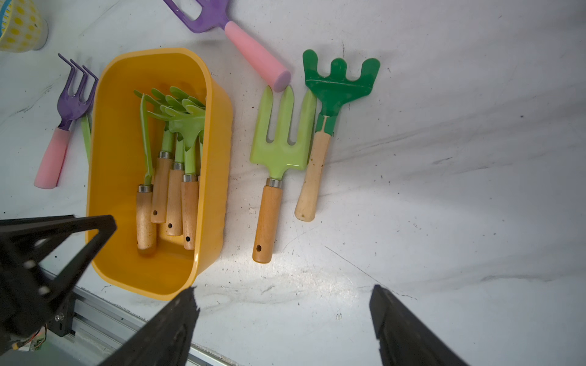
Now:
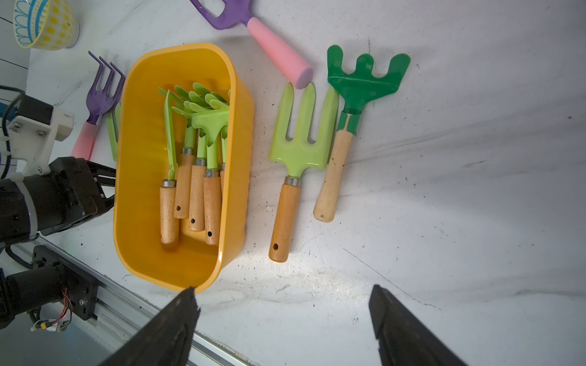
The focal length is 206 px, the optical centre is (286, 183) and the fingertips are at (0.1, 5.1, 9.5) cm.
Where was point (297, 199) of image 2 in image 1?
[279, 200]
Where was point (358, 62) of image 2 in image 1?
[333, 66]
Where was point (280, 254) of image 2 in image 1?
[264, 255]
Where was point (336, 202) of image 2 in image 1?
[316, 202]
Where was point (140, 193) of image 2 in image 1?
[114, 199]
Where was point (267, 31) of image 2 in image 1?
[244, 35]
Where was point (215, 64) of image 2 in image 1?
[191, 68]
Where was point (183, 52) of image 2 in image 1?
[158, 56]
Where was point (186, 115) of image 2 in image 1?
[163, 119]
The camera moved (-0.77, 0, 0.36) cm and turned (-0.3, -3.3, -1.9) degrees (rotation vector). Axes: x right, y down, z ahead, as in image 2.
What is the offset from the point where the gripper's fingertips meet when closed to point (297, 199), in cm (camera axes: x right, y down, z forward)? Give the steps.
Match in image 1: (279, 200)
Lens distortion: small
Without the rotation = (279, 200) rotated by (0.3, 3.3, 1.9) degrees = (290, 199)
Shift in x = 290 - 297 = -7 px, too small to triangulate
Depth by eye ≈ 22.6 cm
Right of the camera ≈ 1.2 cm
Down from the camera ≈ 1.6 cm
From the fingertips = (right, down, depth) - fingertips = (1.2, 1.6, 22.6) - (0.1, 5.1, 9.5) = (1.1, -3.5, 13.1) cm
Between the fingers? no
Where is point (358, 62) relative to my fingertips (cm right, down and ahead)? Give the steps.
Match in image 1: (333, 66)
Lens distortion: small
Without the rotation = (333, 66) rotated by (0.3, 3.3, 1.9) degrees = (350, 65)
Shift in x = 350 - 358 = -8 px, too small to triangulate
Depth by eye ≈ 20.5 cm
Right of the camera ≈ 7.2 cm
Down from the camera ≈ -11.3 cm
From the fingertips = (right, down, depth) - fingertips = (7.2, -11.3, 20.5) - (0.1, 5.1, 9.5) = (7.1, -16.4, 11.0) cm
Between the fingers? no
